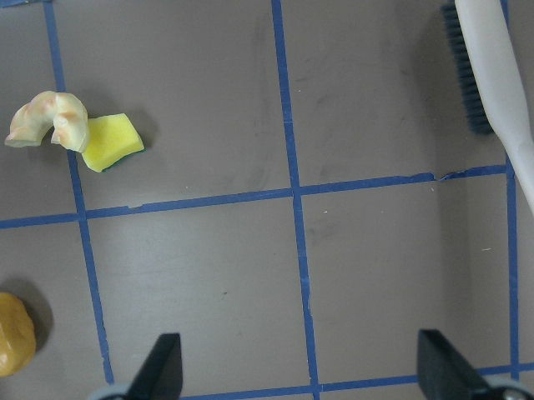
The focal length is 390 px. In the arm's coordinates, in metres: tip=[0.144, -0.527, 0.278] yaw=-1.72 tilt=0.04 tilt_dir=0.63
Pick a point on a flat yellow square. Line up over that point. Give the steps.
Flat yellow square: pixel (111, 141)
Spot straight below the gripper: (286, 234)
Error right in the picture: about -0.183 m
Error up in the picture: about 0.106 m
Picture right, in the arm's axes = (cos(yaw), sin(yaw)) = (cos(-1.72), sin(-1.72)) = (-0.149, -0.989)
Picture up, in the arm's axes = (-sin(yaw), cos(yaw)) = (0.989, -0.149)
Move = error right * picture right + error up * picture up = -0.183 * (-0.149, -0.989) + 0.106 * (0.989, -0.149) = (0.132, 0.165) m
Goal = tip + move = (0.144, -0.527) + (0.132, 0.165) = (0.276, -0.362) m
Length of the move = sqrt(0.132^2 + 0.165^2) = 0.211 m
Lined up to begin with (within 0.02 m)? 0.211 >= 0.02, so no
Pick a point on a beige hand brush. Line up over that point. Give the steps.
Beige hand brush: pixel (501, 91)
Spot straight below the gripper: (286, 234)
Error right in the picture: about 0.204 m
Error up in the picture: about 0.145 m
Picture right, in the arm's axes = (cos(yaw), sin(yaw)) = (cos(-1.72), sin(-1.72)) = (-0.149, -0.989)
Picture up, in the arm's axes = (-sin(yaw), cos(yaw)) = (0.989, -0.149)
Move = error right * picture right + error up * picture up = 0.204 * (-0.149, -0.989) + 0.145 * (0.989, -0.149) = (0.113, -0.223) m
Goal = tip + move = (0.144, -0.527) + (0.113, -0.223) = (0.257, -0.750) m
Length of the move = sqrt(0.113^2 + (-0.223)^2) = 0.250 m
Lined up to begin with (within 0.02 m)? 0.250 >= 0.02, so no
